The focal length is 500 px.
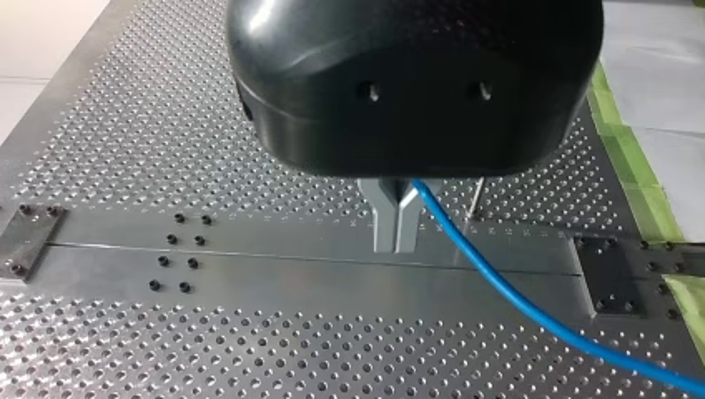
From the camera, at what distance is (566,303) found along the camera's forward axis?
52.3cm

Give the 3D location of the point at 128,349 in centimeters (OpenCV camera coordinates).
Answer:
(-21.2, 12.5, 46.9)

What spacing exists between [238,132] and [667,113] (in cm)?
62.5

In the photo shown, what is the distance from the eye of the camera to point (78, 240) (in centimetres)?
54.9

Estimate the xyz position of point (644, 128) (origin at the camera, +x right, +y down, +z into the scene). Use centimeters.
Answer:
(40.6, -12.3, 72.0)

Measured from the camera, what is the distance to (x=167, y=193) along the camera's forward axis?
599 millimetres

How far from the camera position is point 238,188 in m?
0.61

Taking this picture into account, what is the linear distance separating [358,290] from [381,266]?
0.04 meters

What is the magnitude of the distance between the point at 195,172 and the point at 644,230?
541 mm

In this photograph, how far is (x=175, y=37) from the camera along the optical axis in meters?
0.82

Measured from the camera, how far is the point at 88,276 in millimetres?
519

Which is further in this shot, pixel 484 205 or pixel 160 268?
pixel 484 205

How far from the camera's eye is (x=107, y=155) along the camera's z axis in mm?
637

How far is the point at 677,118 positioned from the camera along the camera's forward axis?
2.441 ft

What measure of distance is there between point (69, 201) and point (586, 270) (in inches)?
23.02

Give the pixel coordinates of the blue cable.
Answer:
(499, 281)

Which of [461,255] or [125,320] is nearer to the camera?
[125,320]

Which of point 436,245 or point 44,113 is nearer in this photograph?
point 436,245
